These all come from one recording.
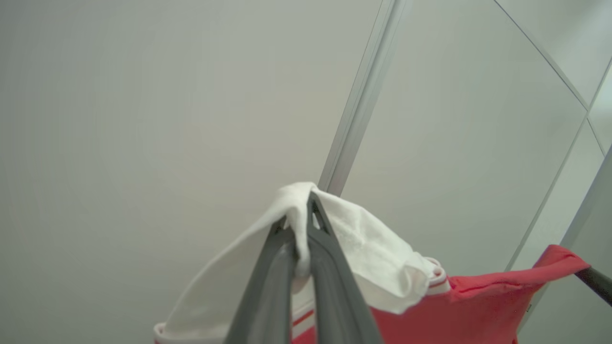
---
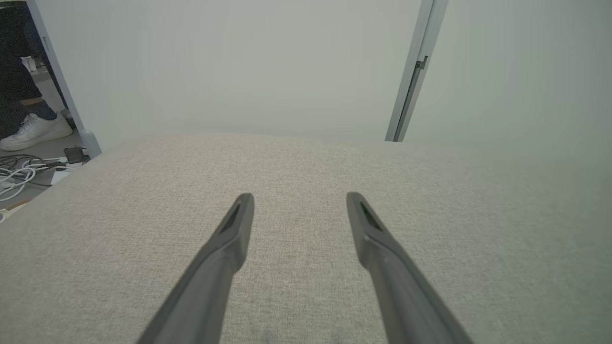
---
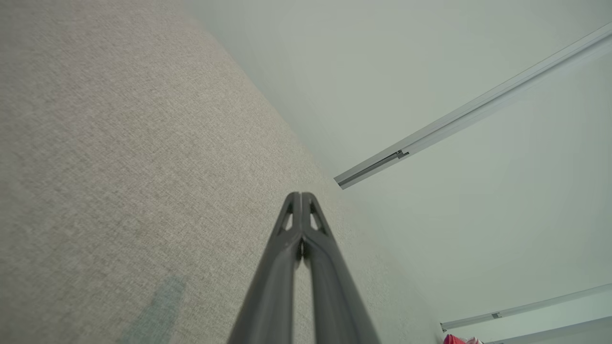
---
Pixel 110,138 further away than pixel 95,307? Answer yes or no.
yes
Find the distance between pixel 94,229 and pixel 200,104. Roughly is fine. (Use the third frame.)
about 6 inches
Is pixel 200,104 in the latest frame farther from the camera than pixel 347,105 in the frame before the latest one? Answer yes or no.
no
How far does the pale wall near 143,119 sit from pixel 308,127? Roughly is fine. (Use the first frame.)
about 10 inches
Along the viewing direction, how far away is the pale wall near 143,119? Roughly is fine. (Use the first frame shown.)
about 13 inches
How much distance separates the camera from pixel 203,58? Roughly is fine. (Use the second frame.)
about 22 inches
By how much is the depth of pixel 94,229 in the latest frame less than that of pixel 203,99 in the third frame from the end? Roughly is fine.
9 inches
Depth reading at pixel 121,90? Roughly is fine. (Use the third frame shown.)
about 7 inches
